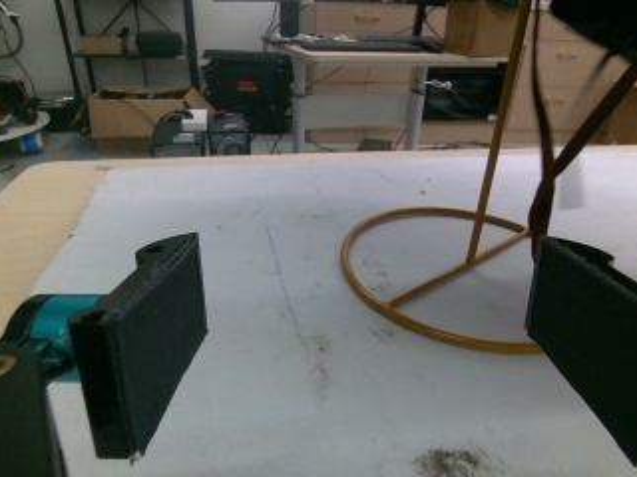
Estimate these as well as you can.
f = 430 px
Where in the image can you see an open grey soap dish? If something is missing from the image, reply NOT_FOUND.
NOT_FOUND
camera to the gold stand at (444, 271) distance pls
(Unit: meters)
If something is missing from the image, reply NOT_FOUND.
0.275
